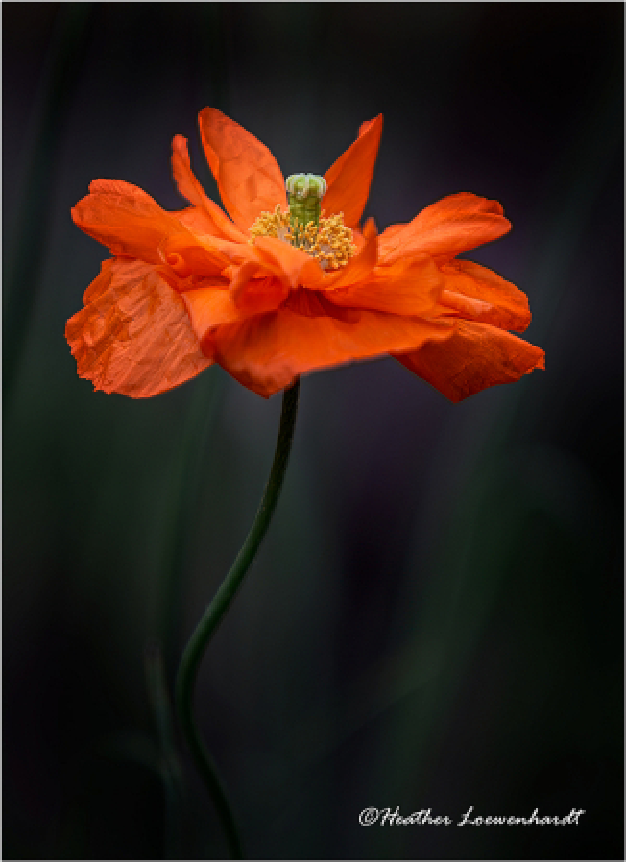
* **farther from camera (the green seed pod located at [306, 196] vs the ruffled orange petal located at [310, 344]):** The green seed pod
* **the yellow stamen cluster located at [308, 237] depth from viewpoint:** 15 centimetres
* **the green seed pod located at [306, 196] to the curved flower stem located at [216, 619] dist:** 7 centimetres
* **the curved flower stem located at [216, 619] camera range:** 13 centimetres
